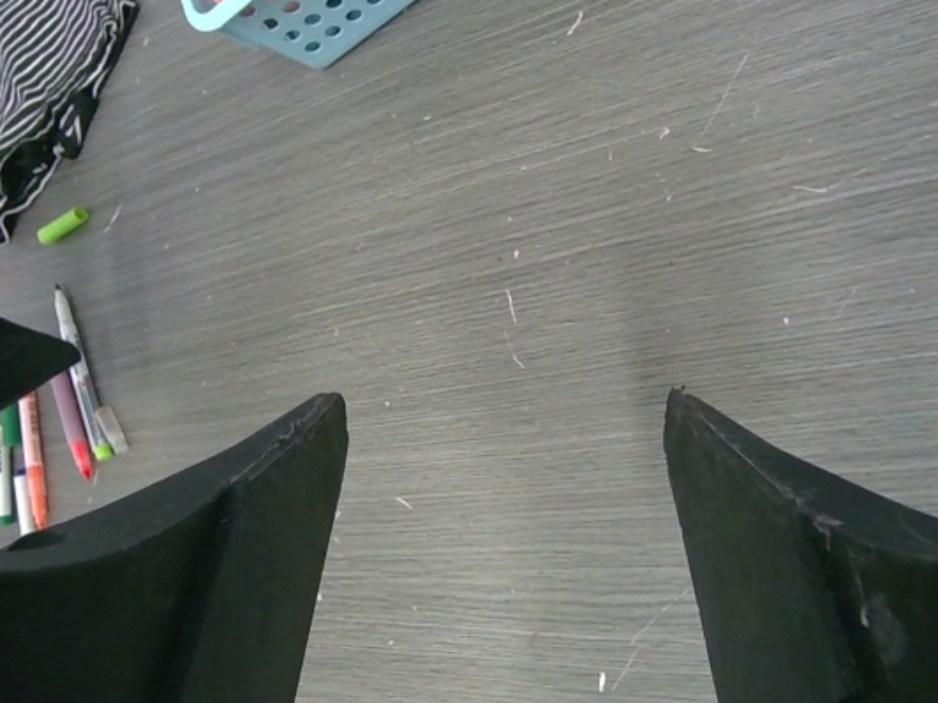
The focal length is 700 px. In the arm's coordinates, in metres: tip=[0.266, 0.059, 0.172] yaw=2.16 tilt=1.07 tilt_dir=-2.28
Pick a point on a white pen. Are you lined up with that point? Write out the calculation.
White pen: pixel (81, 374)
Spot straight below the gripper: (672, 406)
Error right in the picture ≈ -0.396 m
Error up in the picture ≈ 0.023 m
Picture right, in the arm's axes = (cos(yaw), sin(yaw)) = (cos(2.16), sin(2.16)) = (-0.556, 0.831)
Picture up, in the arm's axes = (-sin(yaw), cos(yaw)) = (-0.831, -0.556)
Move = error right × picture right + error up × picture up = -0.396 × (-0.556, 0.831) + 0.023 × (-0.831, -0.556) = (0.201, -0.342) m
Target = tip + move = (0.266, 0.059) + (0.201, -0.342) = (0.467, -0.283) m
Distance to move = √(0.201² + (-0.342)²) = 0.397 m
Lined up (within 0.02 m)? 0.397 ≥ 0.02, so no
